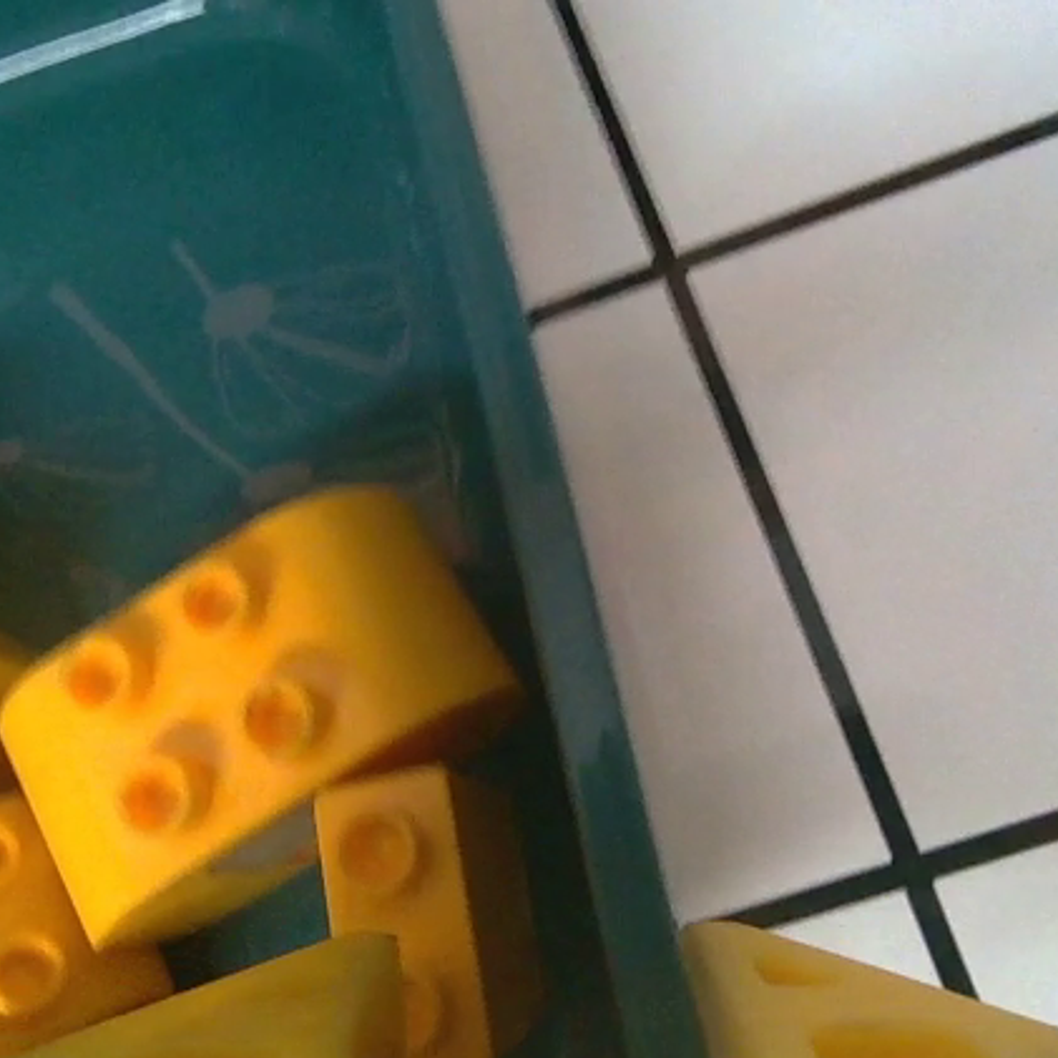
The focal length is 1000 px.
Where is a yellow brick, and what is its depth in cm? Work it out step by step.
Position in the image: (320, 652)
Edge pixels: (50, 843), (451, 579)
Apparent size = √((451 − 50)² + (843 − 579)²) = 480 px
True size ≈ 5.7 cm
Depth = focal length × true size ÷ apparent size = 1000 × 5.7 ÷ 480 = 11.9 cm
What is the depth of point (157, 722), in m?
0.116
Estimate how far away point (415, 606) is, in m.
0.124
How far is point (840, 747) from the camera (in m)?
0.141
